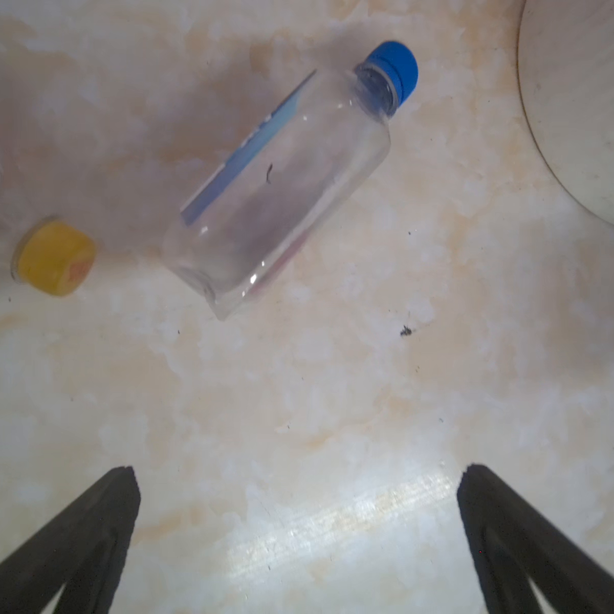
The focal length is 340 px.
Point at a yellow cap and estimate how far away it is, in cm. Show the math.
Location: (56, 257)
Edges: (37, 288), (72, 227)
Size in the image = sqrt((72 - 37)**2 + (288 - 227)**2) = 70 px
True size ~ 2.8 cm
Depth = focal length * true size / size in the image = 340 * 2.8 / 70 = 13.6 cm
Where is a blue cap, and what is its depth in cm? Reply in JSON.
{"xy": [390, 58], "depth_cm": 17.6}
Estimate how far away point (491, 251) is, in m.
0.232
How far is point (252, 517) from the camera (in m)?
0.201
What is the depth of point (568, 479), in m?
0.244
